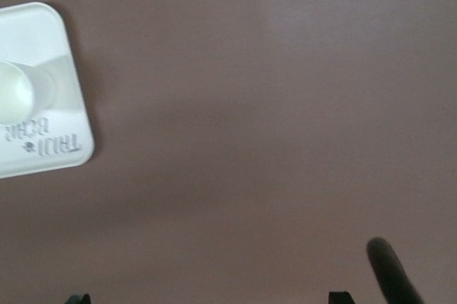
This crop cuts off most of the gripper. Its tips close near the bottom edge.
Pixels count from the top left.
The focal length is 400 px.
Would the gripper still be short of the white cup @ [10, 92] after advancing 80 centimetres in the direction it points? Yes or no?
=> No.
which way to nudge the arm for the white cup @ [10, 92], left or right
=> Left.
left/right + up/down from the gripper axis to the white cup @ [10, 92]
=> 26.6 centimetres left; 9.4 centimetres up.
